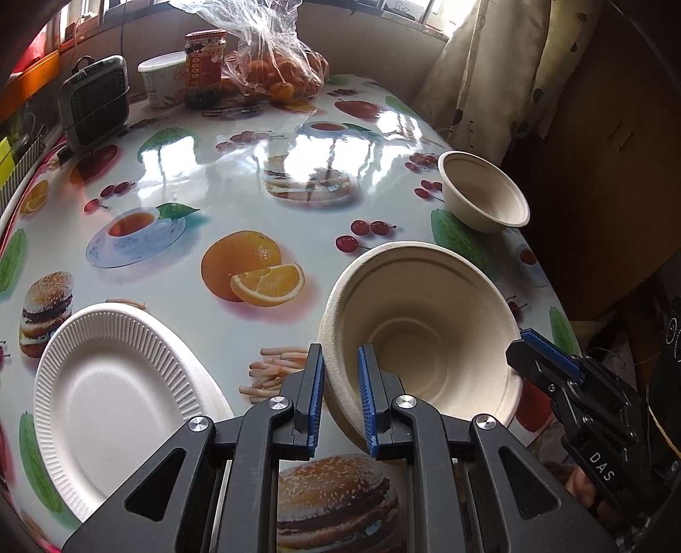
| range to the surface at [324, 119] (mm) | 342 |
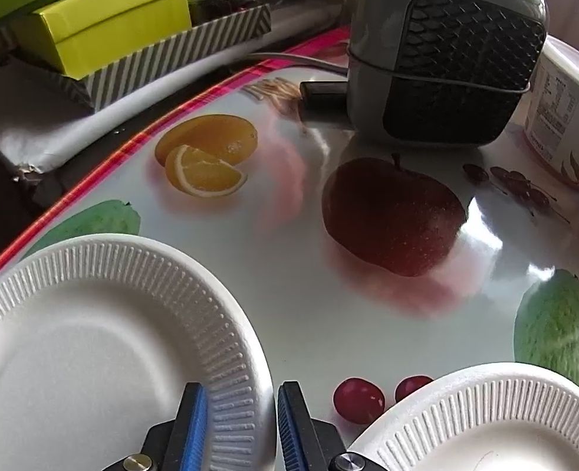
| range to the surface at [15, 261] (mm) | 169 |
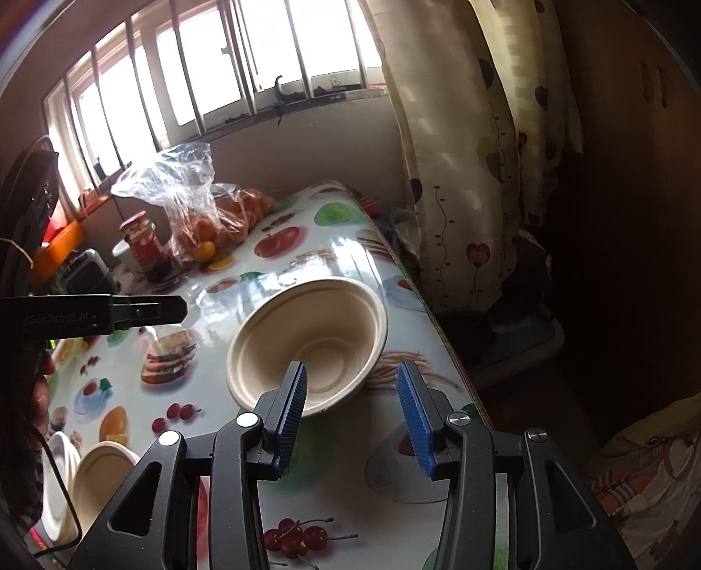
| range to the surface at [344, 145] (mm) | 583 |
